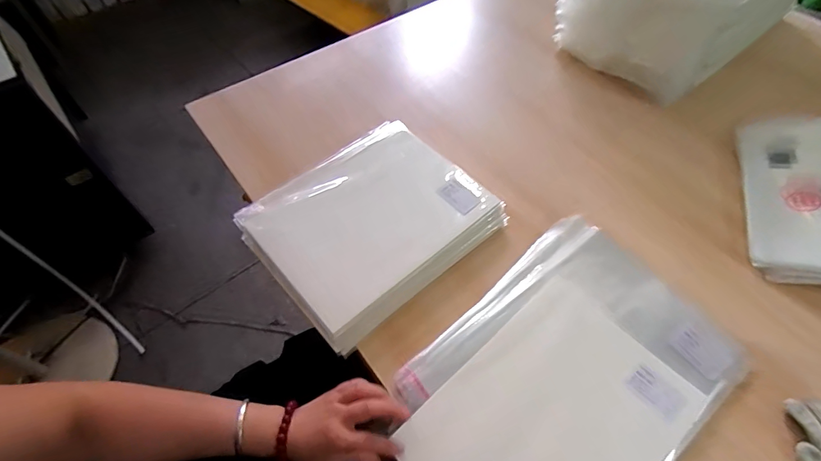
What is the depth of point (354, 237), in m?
0.569
